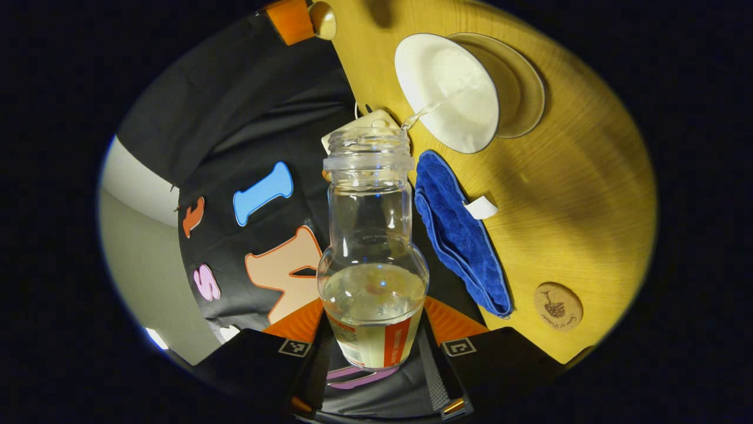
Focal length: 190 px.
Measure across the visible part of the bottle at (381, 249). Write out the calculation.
Real span ≈ 4.8 cm
Edge pixels: (326, 249), (417, 249)
Span in pixels = 417 - 326 = 91 px
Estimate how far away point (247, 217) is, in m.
0.482
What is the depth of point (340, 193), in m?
0.082
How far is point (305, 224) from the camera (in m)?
0.472
